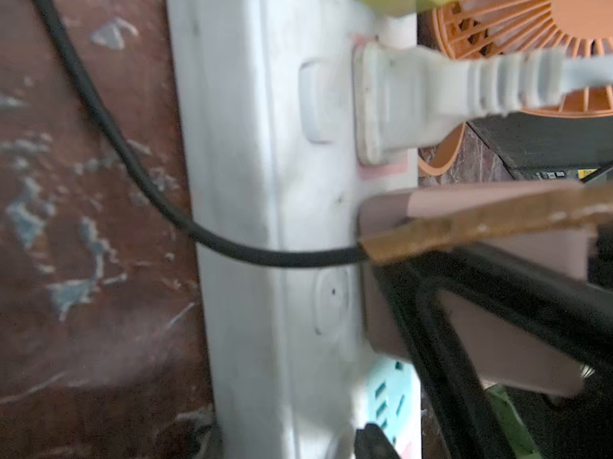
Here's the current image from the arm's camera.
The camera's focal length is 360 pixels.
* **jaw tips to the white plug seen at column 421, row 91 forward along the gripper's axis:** 1.0 in
